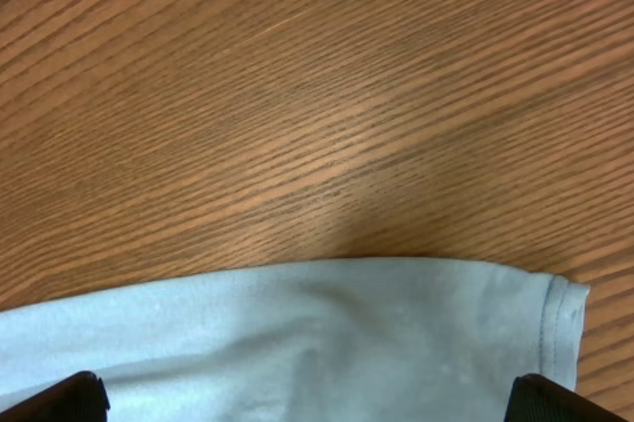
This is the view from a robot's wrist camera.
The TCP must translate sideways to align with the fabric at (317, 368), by 0.2 inches right.
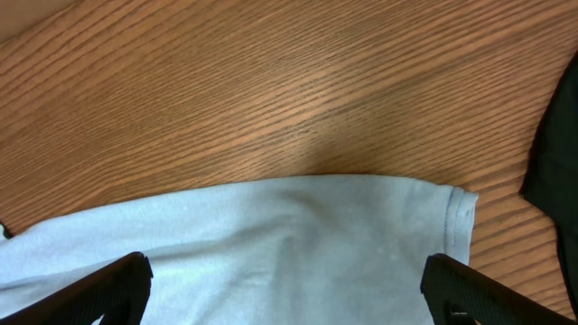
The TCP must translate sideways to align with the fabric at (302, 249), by 0.5 inches right.
